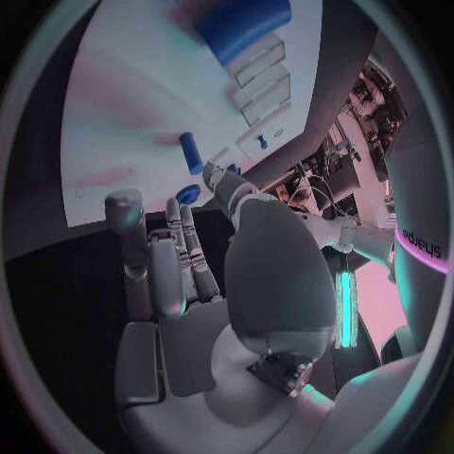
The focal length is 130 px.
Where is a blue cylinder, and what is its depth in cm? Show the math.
Location: (188, 144)
Endpoints: (184, 132), (198, 173)
Size in the image = sqrt((198 - 184)^2 + (173 - 132)^2) = 43 px
True size ≈ 4.5 cm
Depth = focal length * true size / size in the image = 130 * 4.5 / 43 = 13.6 cm
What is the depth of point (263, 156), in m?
0.318
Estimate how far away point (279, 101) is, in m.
0.126
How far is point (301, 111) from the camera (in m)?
0.185
